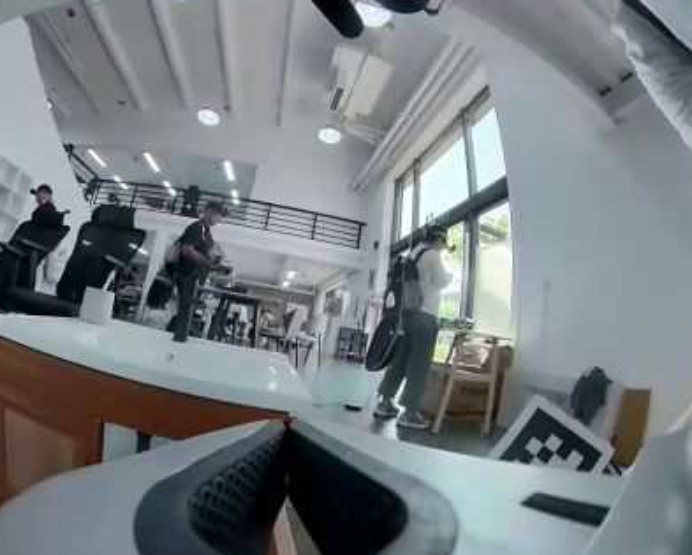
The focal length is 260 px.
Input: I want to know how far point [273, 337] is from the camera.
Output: ~304.8 centimeters
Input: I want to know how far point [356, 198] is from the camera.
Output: ~747.5 centimeters
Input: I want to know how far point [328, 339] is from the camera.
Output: ~658.1 centimeters
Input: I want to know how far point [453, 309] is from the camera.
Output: ~402.3 centimeters
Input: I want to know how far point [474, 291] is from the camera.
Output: ~375.2 centimeters
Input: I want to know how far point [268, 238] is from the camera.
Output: ~661.1 centimeters
